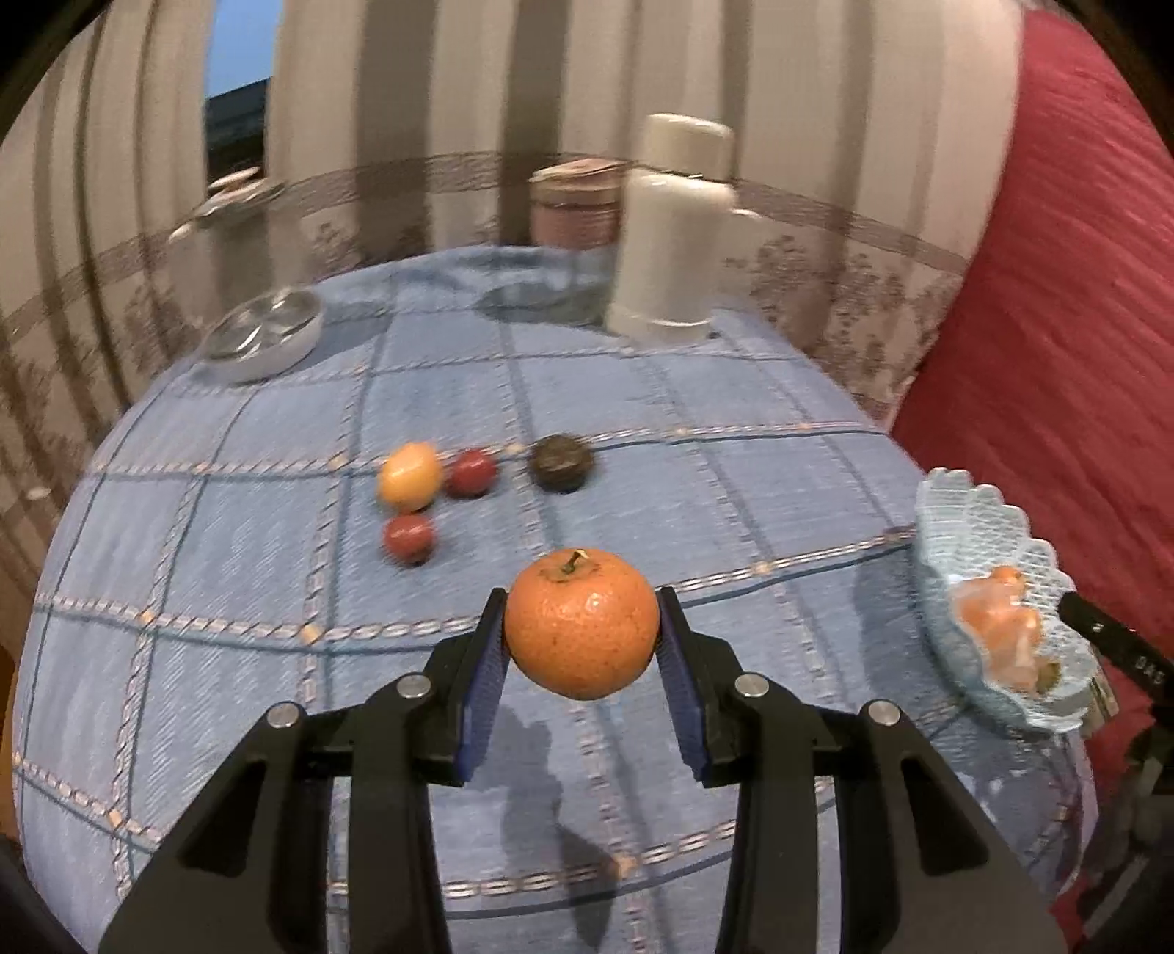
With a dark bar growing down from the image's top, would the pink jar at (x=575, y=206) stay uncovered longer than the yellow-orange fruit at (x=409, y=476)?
no
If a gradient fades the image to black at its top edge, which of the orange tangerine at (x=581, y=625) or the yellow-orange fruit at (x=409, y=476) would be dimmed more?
the yellow-orange fruit
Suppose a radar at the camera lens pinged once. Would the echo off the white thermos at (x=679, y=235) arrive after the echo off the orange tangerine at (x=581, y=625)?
yes
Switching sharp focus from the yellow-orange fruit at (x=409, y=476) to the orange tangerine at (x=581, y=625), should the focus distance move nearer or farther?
nearer
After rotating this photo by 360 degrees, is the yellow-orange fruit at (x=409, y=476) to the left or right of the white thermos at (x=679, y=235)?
left
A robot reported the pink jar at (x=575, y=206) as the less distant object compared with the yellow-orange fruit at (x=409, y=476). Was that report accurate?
no
